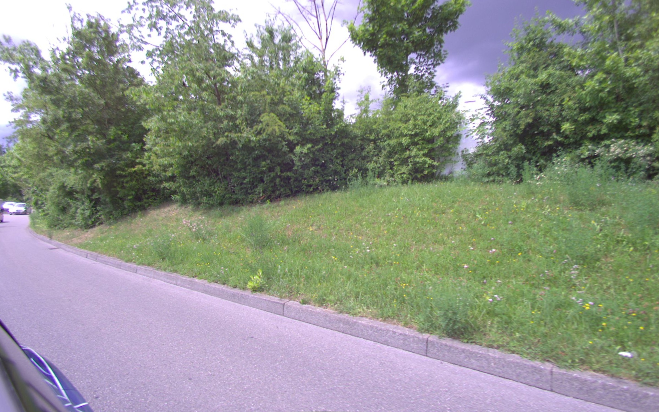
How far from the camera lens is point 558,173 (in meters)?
7.15

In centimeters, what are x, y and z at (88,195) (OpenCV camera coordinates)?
(-1010, -40, 1468)

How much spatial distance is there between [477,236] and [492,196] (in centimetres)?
203

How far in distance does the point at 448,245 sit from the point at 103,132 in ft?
47.7

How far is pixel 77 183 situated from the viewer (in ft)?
50.4

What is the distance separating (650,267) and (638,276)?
385 mm

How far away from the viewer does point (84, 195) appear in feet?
52.2

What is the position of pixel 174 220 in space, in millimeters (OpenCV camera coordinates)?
(-5192, 527, 11871)

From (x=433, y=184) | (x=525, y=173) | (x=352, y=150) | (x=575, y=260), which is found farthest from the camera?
(x=352, y=150)

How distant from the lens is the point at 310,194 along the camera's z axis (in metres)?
11.0

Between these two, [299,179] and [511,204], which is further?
[299,179]

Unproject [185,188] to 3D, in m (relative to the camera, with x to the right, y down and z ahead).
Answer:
(-5.15, -0.60, 12.67)

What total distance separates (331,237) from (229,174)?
18.8ft

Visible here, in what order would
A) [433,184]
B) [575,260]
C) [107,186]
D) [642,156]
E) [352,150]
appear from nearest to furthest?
[575,260] → [642,156] → [433,184] → [352,150] → [107,186]

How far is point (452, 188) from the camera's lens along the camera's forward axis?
854 cm

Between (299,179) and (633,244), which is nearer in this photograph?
(633,244)

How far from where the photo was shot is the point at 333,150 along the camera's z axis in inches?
429

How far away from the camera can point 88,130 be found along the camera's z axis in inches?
604

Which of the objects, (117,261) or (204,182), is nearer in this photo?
(117,261)

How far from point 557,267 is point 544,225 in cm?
158

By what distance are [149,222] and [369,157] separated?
8449 mm

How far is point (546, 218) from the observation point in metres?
5.63

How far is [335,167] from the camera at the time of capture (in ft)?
35.1
